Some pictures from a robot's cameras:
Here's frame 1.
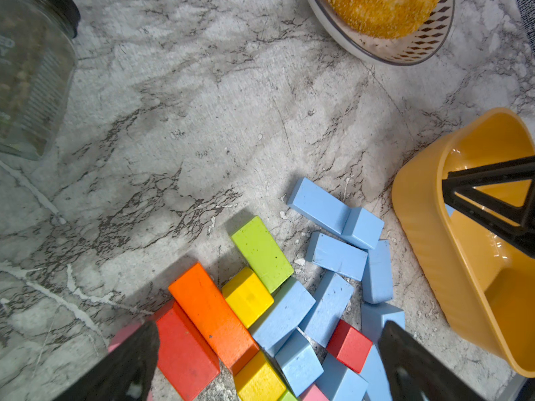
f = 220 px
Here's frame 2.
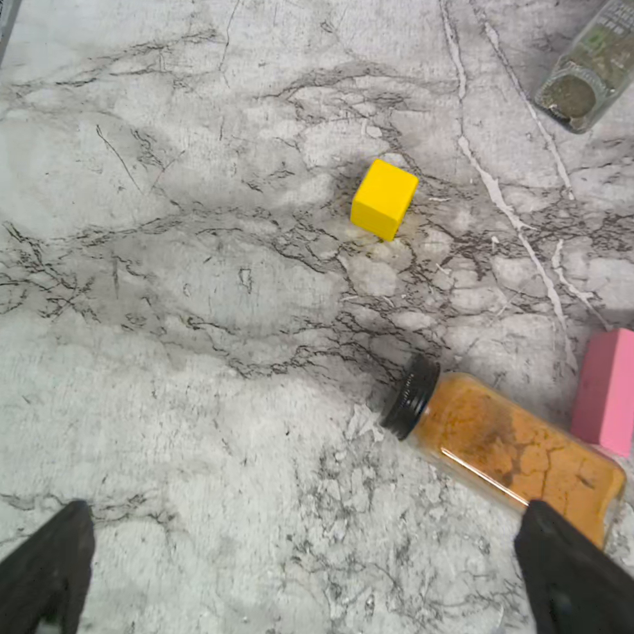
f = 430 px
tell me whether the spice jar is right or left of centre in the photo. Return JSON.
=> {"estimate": "right"}
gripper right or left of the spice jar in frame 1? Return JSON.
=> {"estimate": "right"}
